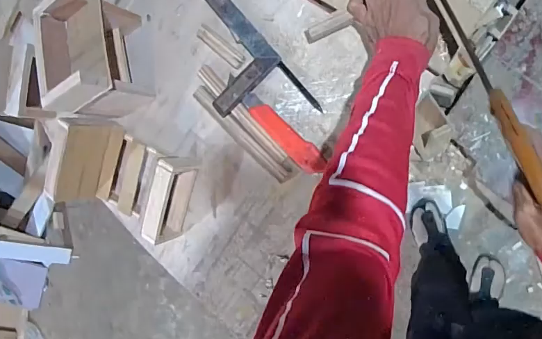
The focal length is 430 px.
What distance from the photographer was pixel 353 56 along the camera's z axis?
0.539 metres

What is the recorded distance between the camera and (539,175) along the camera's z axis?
0.356 metres

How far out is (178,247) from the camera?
66.6 cm

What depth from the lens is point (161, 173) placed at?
0.573 metres

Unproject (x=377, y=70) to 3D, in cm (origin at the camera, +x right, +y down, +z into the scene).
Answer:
(11.2, -10.7, 44.2)

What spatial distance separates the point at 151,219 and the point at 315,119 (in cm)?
26.9

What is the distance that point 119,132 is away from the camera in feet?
2.120

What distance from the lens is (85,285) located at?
1716 millimetres

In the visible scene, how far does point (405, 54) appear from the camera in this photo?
43.8cm

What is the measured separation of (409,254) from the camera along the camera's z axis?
1195mm

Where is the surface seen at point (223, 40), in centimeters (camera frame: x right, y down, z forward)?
(-7.6, -18.0, 60.2)

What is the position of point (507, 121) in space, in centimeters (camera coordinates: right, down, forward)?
(23.7, -4.8, 38.3)

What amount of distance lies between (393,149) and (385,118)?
0.034 metres

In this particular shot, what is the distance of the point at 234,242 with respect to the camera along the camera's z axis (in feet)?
2.050
